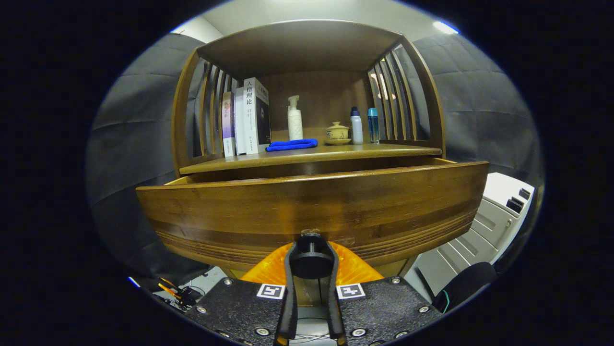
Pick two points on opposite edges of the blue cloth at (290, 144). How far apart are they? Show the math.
Physical size ≈ 14.4 cm
Edge pixels: (267, 147), (317, 142)
Size in the image = √((317 − 267)² + (147 − 142)²) = 50 px
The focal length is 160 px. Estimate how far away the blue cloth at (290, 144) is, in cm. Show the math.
Depth = focal length × physical size ÷ size in the image = 160 × 14.4 ÷ 50 = 46.1 cm
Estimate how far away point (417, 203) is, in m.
0.128
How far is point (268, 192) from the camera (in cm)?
12.5
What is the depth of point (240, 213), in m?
0.131
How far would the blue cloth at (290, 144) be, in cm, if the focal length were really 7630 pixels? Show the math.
Depth = focal length × physical size ÷ size in the image = 7630 × 14.4 ÷ 50 = 2197.4 cm
